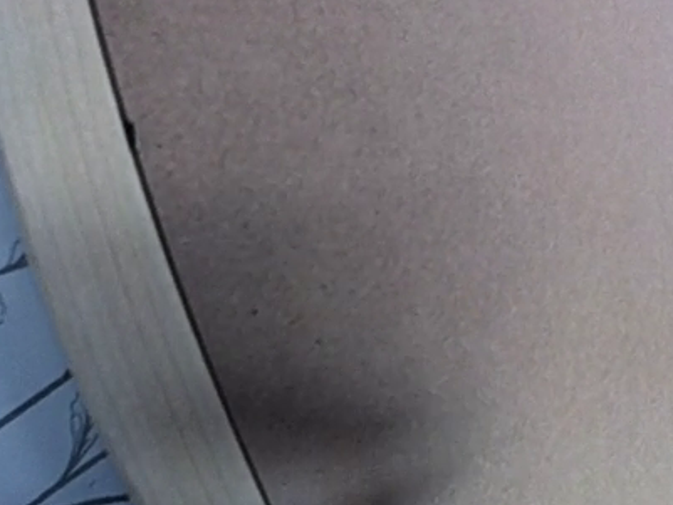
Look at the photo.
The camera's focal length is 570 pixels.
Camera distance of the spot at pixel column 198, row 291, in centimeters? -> Maybe 9.6 centimeters.
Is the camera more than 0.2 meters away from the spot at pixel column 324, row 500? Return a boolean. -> false
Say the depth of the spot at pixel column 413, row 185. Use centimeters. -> It's roughly 12.4 centimeters from the lens.
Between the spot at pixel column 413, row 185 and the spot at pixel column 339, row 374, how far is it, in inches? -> approx 1.7 inches
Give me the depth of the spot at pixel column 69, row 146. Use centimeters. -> Depth: 8.3 centimeters.
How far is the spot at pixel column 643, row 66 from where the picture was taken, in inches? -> I'd say 8.0 inches.
